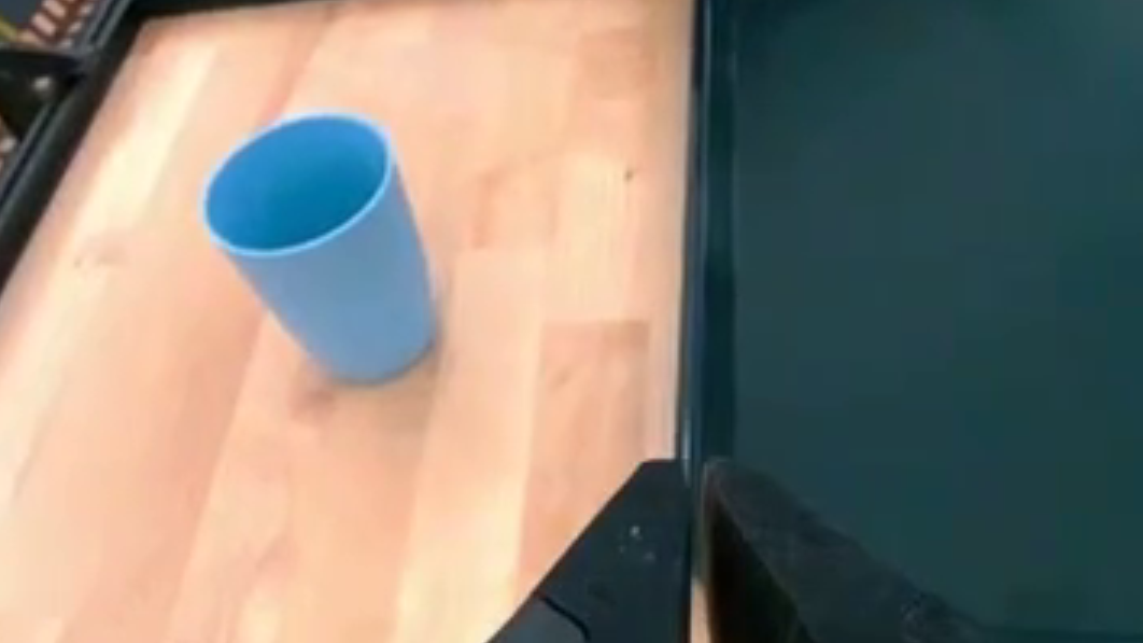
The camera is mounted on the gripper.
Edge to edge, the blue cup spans 6.8 cm.
